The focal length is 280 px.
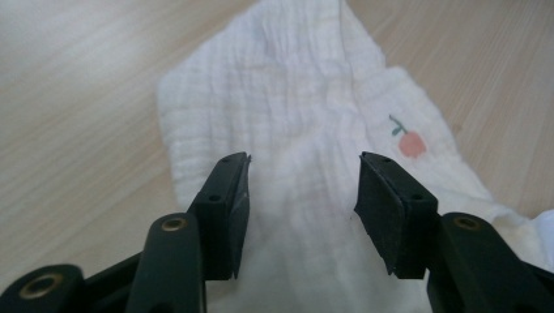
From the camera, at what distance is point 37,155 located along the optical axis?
0.138m

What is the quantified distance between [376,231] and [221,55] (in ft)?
0.462

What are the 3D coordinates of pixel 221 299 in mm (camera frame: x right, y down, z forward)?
(-23, 58, 115)

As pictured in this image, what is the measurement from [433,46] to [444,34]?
0.066 feet

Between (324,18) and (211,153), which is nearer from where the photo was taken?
(211,153)

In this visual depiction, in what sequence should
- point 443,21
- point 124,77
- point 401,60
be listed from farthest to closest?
1. point 443,21
2. point 401,60
3. point 124,77

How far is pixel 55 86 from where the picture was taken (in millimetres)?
160

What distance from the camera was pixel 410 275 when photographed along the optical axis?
0.242 feet

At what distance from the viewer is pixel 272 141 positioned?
0.505 ft

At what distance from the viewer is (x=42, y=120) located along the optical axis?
0.148m

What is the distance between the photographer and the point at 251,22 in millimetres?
191

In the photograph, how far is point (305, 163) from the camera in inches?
5.87

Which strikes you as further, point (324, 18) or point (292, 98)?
point (324, 18)

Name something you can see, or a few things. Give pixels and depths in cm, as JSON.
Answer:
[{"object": "cloth", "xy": [294, 98], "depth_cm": 17.0}, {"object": "small embroidered fruit", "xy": [410, 142], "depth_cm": 15.9}]

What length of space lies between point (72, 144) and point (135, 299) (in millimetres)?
128

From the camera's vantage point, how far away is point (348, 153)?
0.154 metres

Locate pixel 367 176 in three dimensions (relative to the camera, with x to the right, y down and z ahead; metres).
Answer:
(0.029, 0.006, 0.091)
